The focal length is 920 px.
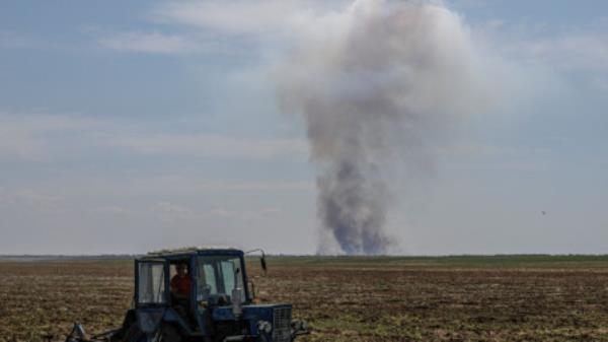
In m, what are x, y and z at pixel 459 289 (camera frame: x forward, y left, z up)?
(57.50, -9.70, -7.40)

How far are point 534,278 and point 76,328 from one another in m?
60.5

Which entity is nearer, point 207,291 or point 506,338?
point 207,291

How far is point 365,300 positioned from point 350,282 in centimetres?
2487

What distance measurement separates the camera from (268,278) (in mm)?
78062

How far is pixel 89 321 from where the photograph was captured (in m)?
34.1

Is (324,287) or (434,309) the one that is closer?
(434,309)

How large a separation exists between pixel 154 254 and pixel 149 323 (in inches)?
55.7

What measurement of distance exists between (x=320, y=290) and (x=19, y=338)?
30800 millimetres

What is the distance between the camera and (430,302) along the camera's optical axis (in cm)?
4450

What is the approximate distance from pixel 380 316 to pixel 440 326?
5167 millimetres

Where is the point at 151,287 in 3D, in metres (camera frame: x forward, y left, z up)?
(18.92, 3.13, -2.39)

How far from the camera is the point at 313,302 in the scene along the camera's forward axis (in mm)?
44688

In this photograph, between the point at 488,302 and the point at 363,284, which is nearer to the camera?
the point at 488,302

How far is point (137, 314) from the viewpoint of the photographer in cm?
1925

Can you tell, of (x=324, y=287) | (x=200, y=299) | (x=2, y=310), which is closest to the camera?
(x=200, y=299)

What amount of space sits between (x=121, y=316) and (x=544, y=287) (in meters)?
32.3

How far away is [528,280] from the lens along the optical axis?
71.6 metres

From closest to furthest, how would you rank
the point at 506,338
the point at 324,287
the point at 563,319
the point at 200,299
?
1. the point at 200,299
2. the point at 506,338
3. the point at 563,319
4. the point at 324,287

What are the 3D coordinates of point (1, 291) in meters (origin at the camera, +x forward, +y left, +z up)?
(58.69, 19.26, -7.68)

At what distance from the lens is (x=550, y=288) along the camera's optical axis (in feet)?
189

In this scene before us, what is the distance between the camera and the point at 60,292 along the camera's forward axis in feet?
183

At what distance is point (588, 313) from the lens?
124ft
